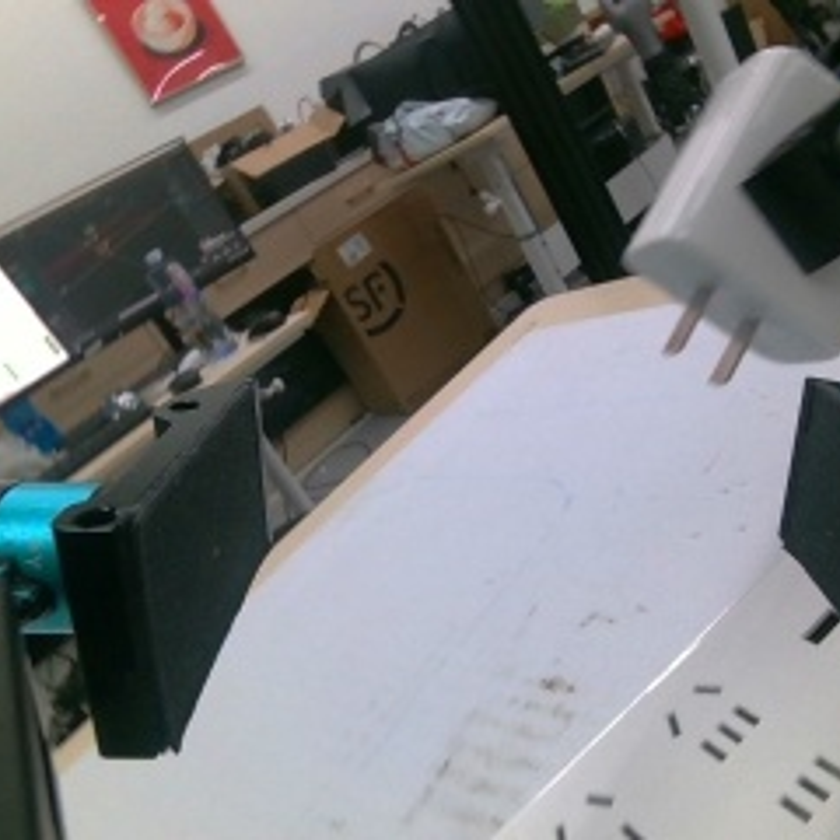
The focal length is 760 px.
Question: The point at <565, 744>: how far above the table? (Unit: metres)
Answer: 0.000 m

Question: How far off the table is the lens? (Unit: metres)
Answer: 0.190 m

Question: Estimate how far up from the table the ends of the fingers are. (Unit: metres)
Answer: 0.141 m

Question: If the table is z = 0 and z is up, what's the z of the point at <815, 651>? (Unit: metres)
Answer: 0.027 m

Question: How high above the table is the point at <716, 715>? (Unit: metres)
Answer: 0.026 m

